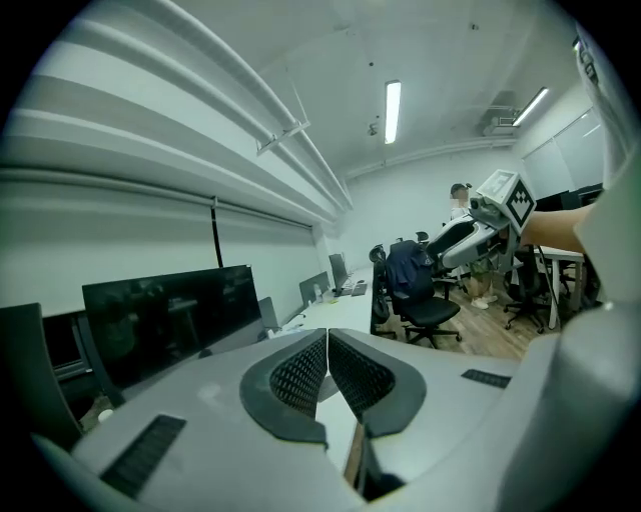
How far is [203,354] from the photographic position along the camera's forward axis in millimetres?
363

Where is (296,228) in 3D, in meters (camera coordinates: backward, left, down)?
(-2.125, 0.362, -0.390)

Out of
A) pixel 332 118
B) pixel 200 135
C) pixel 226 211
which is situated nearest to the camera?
pixel 200 135

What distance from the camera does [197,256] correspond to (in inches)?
30.69

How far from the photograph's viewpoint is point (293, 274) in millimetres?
1774

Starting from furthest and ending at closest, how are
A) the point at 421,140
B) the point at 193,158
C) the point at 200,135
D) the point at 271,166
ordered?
the point at 421,140
the point at 271,166
the point at 193,158
the point at 200,135

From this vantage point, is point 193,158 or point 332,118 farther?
point 332,118

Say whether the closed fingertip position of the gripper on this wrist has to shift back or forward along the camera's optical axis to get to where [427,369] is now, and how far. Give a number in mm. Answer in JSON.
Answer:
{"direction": "back", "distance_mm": 63}

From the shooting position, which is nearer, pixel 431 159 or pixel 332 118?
pixel 332 118

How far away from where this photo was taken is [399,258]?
5.271 ft

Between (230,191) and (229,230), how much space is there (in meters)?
0.30

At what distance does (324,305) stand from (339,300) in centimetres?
15.9

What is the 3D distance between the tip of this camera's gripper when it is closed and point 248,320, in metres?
0.62

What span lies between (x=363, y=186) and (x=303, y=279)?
2.50 meters

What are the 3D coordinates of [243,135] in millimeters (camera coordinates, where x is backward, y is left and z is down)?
(-909, 605, -932)

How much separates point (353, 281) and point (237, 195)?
1.71 m

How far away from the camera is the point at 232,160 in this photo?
2.863 ft

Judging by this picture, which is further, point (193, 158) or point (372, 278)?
point (372, 278)

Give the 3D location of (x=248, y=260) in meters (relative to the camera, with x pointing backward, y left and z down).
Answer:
(-1.182, 0.609, 0.040)

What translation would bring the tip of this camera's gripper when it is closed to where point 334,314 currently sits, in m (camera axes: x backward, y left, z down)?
(-0.947, -0.077, 0.376)

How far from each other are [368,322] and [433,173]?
3587 millimetres

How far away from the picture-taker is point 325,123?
6.494 feet

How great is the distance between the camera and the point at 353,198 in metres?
3.25

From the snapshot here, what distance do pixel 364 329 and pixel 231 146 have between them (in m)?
1.39

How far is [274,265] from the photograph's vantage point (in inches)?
58.46

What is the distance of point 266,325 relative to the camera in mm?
831

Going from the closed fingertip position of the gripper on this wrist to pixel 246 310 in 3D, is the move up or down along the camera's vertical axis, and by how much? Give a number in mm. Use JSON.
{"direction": "down", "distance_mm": 184}
